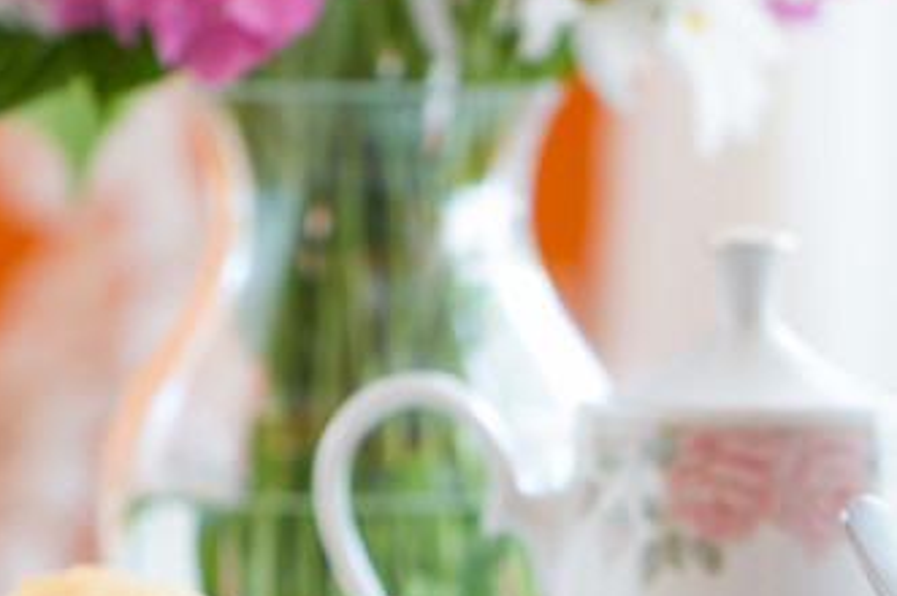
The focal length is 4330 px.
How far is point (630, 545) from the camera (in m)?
1.180
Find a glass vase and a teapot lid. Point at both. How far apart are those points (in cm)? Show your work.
Glass vase: at (313, 331), depth ~ 135.4 cm
Teapot lid: at (749, 353), depth ~ 117.6 cm
Difference across the image ~ 11.7 cm
Depth difference = 135.4 - 117.6 = 17.8 cm
Distance = sqrt(difference across the image**2 + depth difference**2) = sqrt(11.7**2 + 17.8**2) = 21.3 cm
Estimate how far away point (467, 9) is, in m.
1.343
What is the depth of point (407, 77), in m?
1.360
